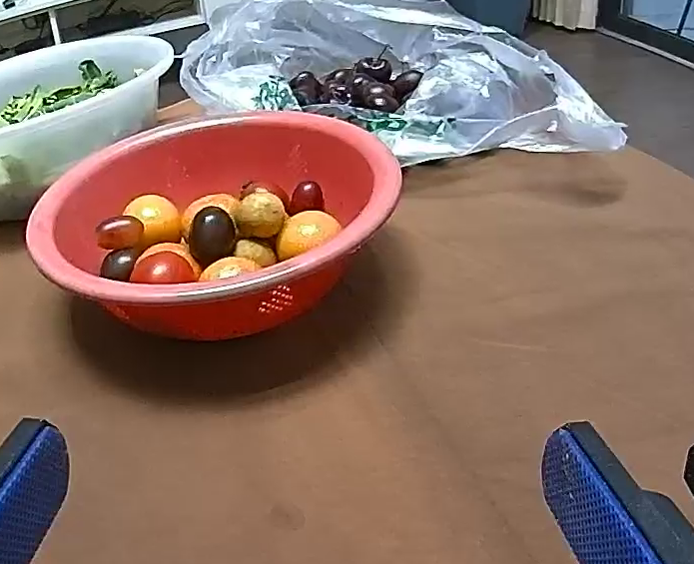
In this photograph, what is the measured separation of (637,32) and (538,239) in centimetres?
265.0

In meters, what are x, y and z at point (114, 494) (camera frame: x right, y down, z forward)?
(-0.093, 0.087, 0.228)

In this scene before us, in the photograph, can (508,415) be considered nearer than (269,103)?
Yes

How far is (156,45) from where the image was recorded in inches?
18.79

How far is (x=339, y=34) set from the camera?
0.48 m

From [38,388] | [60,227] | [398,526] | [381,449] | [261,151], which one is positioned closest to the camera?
[398,526]

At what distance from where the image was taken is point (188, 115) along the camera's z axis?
0.55m

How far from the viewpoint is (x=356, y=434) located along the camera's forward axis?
0.25 metres

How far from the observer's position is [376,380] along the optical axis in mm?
277

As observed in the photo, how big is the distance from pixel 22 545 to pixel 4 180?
0.36m

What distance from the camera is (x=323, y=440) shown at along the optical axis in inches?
9.87

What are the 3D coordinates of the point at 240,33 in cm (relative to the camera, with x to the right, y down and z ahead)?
(-8.0, -18.9, 43.8)

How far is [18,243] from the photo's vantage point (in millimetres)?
389

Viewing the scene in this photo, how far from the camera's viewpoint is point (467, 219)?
1.257 feet

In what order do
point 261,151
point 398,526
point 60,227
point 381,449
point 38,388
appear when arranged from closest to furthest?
point 398,526
point 381,449
point 38,388
point 60,227
point 261,151

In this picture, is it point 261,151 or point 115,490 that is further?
point 261,151

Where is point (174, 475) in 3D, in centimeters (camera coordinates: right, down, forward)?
(-6.9, 7.9, 23.6)

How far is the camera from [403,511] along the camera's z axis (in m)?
0.22

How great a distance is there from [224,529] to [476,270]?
19.9 centimetres

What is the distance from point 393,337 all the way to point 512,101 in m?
0.23

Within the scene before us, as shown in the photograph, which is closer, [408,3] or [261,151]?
[261,151]

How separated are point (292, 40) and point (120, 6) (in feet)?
6.15

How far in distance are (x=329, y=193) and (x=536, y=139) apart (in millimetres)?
145
